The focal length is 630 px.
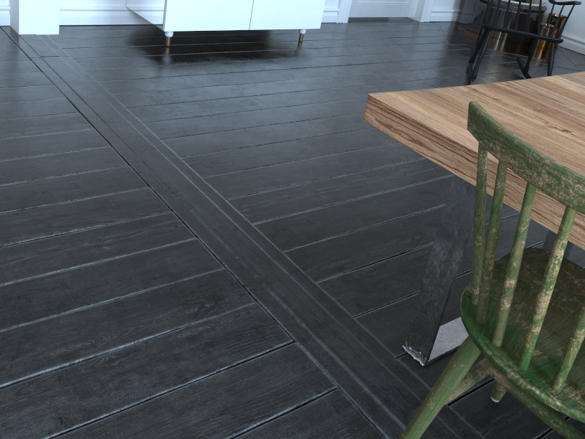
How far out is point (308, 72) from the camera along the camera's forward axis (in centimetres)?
375

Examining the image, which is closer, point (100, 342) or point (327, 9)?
point (100, 342)

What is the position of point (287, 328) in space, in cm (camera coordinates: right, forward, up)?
(-1, 175, -29)

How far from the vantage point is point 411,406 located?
1.59 metres

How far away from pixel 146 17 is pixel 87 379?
9.06 feet

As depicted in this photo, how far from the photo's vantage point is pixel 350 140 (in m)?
2.94

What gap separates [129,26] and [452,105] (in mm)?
3137

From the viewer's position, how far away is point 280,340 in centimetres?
171

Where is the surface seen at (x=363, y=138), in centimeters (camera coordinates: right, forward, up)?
(34, 300, 39)

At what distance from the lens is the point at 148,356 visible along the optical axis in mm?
1580

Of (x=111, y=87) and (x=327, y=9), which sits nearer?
(x=111, y=87)

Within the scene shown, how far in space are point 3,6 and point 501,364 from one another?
3.44m

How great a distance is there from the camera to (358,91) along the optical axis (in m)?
3.60

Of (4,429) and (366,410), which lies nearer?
(4,429)

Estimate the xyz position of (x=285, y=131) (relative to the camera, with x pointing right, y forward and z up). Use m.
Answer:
(-0.03, 2.90, 0.41)

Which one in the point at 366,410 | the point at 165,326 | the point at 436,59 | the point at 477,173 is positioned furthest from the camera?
the point at 436,59

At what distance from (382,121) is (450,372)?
1.67 ft

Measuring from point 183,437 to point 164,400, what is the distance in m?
0.10

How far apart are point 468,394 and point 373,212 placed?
87cm

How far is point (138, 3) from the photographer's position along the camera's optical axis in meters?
3.77

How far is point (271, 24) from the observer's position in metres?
4.00

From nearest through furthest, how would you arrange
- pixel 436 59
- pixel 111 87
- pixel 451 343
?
1. pixel 451 343
2. pixel 111 87
3. pixel 436 59

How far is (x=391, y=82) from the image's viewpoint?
3857 mm
